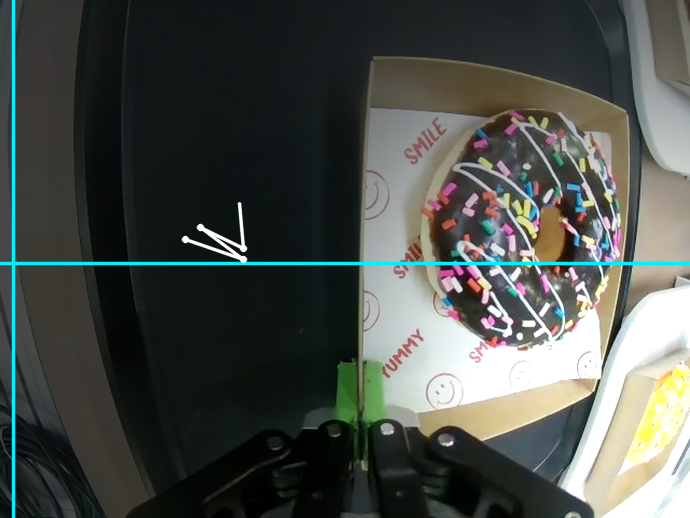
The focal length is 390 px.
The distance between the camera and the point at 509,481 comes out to 0.078 metres.
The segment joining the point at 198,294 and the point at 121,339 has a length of 0.036 metres.
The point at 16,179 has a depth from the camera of 0.109 metres.
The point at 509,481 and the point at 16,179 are 0.190 metres apart.
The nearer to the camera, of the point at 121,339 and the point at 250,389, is the point at 121,339.
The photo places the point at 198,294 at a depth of 0.141 metres.
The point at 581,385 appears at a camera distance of 0.162 metres.
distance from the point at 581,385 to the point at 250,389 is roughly 0.157 metres
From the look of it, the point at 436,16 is 0.138 metres from the camera.
